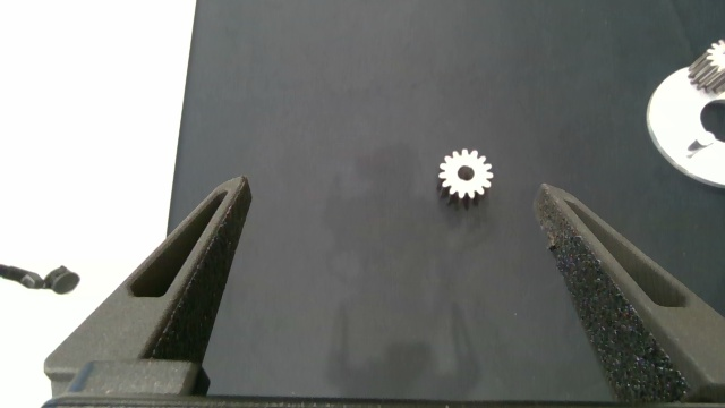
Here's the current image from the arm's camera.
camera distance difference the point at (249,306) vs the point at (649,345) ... 29.2 cm
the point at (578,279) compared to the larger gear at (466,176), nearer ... the point at (578,279)
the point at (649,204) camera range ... 35.6 cm
